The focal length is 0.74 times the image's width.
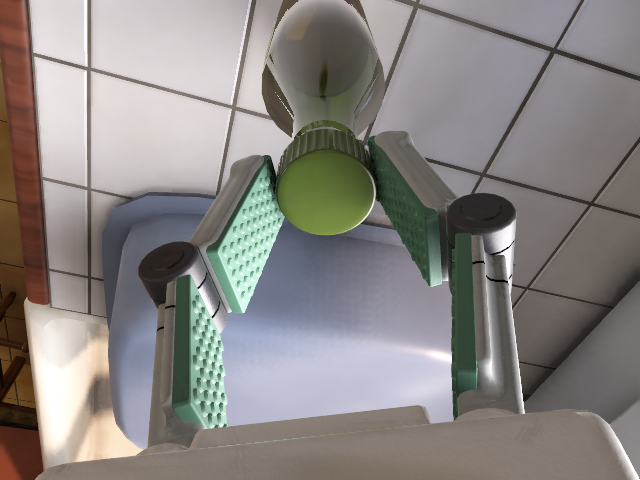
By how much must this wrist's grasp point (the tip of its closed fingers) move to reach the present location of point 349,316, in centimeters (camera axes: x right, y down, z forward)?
(2.1, 7.6, 21.7)

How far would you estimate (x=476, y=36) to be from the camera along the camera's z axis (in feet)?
1.118

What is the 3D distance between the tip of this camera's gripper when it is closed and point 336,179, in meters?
0.007

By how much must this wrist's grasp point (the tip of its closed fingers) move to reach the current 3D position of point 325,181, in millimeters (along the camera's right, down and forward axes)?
(0, -3, -4)

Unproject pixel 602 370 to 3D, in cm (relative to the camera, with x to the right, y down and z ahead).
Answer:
(29.0, 13.4, 49.1)

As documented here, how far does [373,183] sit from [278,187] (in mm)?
31

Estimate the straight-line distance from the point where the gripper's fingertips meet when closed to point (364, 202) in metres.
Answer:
0.013

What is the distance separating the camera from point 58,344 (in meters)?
0.580

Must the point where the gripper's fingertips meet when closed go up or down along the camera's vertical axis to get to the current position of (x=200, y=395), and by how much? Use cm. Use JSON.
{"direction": "down", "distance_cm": 4.6}

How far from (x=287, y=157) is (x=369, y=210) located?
3.2cm

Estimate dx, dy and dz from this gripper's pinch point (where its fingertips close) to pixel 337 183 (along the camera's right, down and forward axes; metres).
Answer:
(0.004, -0.002, -0.004)

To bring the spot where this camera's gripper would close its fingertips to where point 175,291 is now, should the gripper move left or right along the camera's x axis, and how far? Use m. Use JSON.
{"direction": "left", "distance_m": 0.036}

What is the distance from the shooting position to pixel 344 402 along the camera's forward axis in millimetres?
406

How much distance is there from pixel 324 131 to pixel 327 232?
34 mm

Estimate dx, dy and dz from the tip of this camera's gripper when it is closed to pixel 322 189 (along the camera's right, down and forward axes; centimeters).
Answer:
(-0.1, 0.0, -0.2)

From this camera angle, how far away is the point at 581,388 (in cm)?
51.2

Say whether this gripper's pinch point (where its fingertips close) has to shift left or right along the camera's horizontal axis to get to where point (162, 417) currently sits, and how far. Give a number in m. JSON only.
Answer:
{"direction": "left", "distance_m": 0.032}

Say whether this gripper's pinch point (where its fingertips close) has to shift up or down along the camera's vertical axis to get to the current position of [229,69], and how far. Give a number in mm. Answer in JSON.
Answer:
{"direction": "up", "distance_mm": 110}

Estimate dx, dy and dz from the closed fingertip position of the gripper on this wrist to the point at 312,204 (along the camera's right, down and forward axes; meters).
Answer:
(-0.004, 0.004, 0.001)

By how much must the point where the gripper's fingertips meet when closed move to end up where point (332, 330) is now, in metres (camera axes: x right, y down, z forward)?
(0.008, 0.085, 0.207)
